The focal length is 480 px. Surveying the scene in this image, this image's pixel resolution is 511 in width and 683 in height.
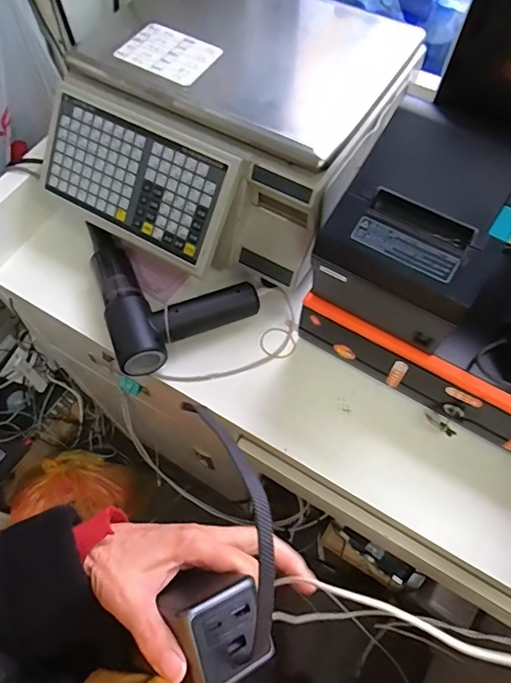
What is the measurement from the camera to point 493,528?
53.7 centimetres

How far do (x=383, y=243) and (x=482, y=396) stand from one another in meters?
0.193

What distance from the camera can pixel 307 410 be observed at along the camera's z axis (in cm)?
57.3

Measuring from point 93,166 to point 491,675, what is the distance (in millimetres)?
981

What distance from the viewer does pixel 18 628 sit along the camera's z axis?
292 millimetres

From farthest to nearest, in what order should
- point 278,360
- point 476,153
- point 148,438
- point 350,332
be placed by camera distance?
point 148,438
point 278,360
point 350,332
point 476,153

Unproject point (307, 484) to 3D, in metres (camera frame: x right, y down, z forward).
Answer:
(0.069, 0.190, 0.628)

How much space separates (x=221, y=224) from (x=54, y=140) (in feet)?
0.789

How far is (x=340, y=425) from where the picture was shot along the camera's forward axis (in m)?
0.573

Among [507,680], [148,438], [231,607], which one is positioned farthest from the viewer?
[148,438]

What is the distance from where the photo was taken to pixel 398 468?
57.0 centimetres

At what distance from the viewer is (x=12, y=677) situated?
29.3 centimetres

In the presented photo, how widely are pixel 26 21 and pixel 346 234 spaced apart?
1.637 feet

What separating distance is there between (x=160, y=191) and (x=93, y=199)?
0.103 meters

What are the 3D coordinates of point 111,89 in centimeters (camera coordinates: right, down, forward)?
(-16.5, -28.8, 56.4)

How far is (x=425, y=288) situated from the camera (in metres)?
0.424

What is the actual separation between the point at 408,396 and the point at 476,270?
201 millimetres

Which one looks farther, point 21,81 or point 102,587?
point 21,81

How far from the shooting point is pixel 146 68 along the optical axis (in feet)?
1.842

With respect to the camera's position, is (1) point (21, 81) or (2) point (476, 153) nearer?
(2) point (476, 153)

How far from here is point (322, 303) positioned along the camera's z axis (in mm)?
528

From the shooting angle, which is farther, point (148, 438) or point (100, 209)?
point (148, 438)

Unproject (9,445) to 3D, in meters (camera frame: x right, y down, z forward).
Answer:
(-0.596, 0.252, 1.145)
